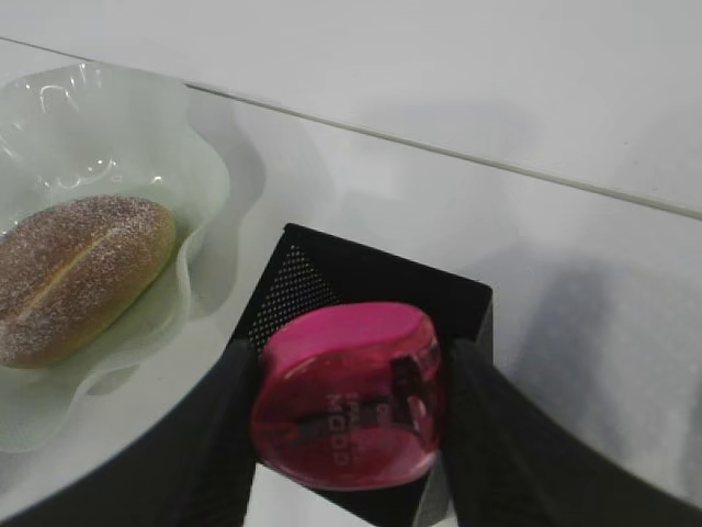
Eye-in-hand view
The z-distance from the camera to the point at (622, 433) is 22.8 cm.
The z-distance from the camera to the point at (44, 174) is 34.8 cm.
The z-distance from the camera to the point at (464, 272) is 27.4 cm.
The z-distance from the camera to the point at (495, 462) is 8.1 cm.
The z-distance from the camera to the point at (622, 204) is 27.0 cm.
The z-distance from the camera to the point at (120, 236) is 27.2 cm.
